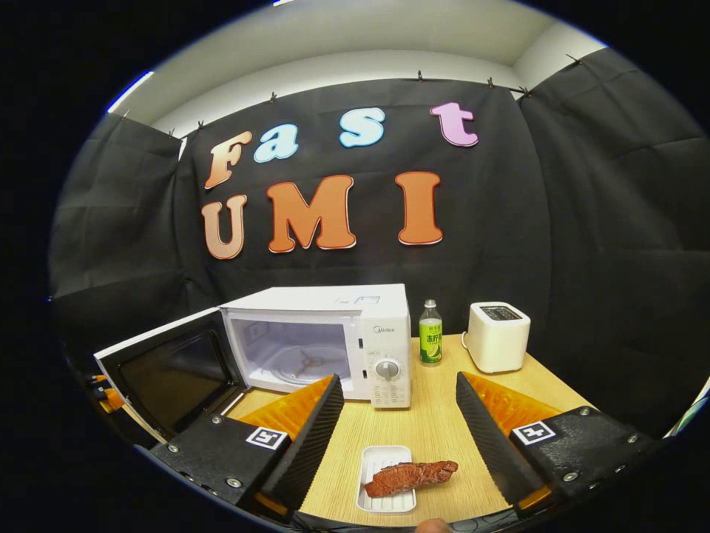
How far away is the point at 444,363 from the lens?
57.4cm

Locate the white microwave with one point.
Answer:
(363,334)

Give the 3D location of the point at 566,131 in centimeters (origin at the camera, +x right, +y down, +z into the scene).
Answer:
(85.2, -68.5, 53.6)

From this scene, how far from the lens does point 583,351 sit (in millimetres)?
520

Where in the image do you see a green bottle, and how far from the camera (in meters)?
(429, 334), 0.568 meters

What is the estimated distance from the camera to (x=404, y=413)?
38.2 centimetres

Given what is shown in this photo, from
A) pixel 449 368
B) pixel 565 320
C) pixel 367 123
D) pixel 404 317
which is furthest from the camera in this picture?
pixel 367 123

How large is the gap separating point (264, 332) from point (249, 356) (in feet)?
0.410

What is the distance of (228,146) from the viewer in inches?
37.93

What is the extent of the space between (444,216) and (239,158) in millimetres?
1011

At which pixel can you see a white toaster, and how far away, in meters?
(498, 334), 0.443 meters

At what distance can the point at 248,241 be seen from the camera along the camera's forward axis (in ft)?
3.272

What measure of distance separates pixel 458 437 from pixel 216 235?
1.247m

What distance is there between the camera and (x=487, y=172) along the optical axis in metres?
0.795

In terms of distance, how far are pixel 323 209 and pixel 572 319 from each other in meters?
1.131

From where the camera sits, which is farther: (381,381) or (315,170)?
(315,170)

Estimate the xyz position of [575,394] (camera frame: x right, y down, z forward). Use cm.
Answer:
(45.0, 31.3, 26.0)

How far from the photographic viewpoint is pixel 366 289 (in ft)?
2.041

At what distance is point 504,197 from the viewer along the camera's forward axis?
2.569ft

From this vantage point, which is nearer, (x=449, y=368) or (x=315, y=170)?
(x=449, y=368)

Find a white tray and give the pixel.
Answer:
(385, 503)
